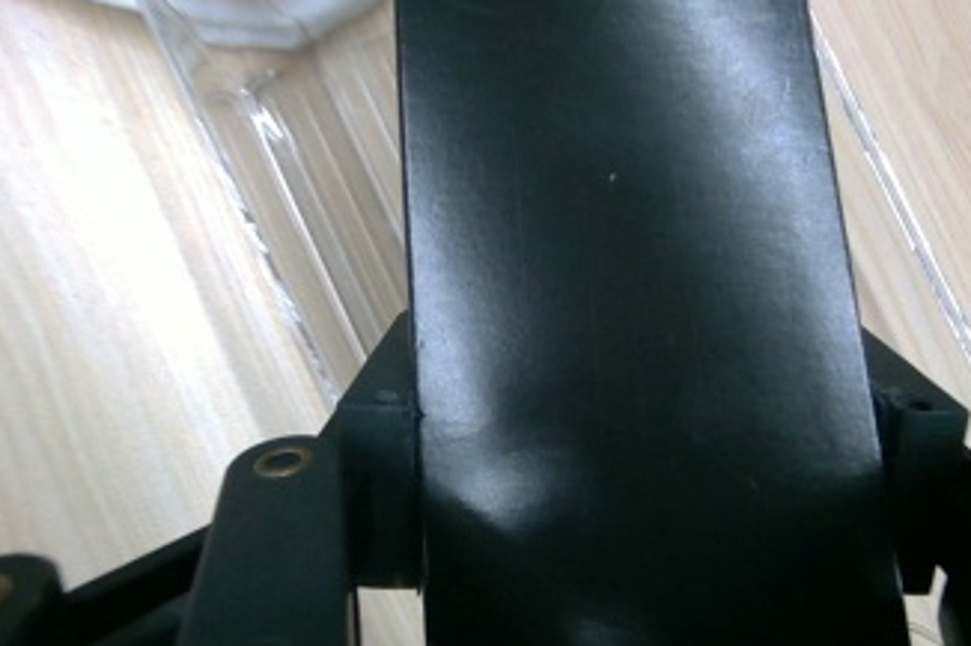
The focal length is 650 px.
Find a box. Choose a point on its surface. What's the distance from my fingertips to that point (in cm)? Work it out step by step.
Where the fingertips would meet: pixel (613, 343), depth ≈ 11.2 cm
Box: pixel (624, 248), depth ≈ 7.7 cm
Ahead = object depth - fingertip depth = 7.7 - 11.2 = -3.5 cm
Right of the fingertips ≈ -0.1 cm
Down from the fingertips ≈ -1.3 cm
Total distance = sqrt(ahead^2 + right^2 + down^2) = sqrt((-3.5)^2 + (-0.1)^2 + (-1.3)^2) = 3.7 cm
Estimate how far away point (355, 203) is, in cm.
22.4
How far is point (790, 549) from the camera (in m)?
0.071
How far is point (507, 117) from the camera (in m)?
0.080
